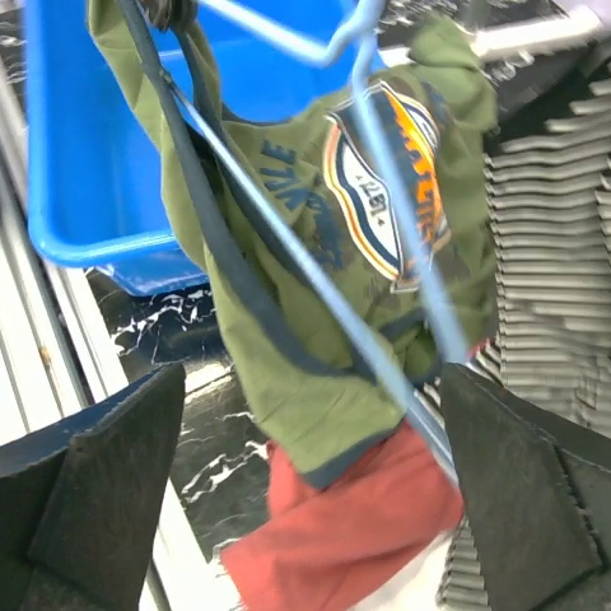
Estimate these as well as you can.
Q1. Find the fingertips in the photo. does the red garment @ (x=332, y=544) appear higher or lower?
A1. lower

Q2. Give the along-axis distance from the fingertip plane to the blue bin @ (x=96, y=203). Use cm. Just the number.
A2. 29.1

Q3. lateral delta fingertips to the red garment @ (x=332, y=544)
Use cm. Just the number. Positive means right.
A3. 1.3

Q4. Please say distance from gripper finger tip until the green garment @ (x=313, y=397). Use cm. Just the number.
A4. 19.9

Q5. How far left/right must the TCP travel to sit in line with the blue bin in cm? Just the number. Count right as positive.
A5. -20.1

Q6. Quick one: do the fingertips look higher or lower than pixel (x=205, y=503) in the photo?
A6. higher

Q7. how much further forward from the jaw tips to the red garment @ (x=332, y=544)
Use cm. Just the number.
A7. 1.5

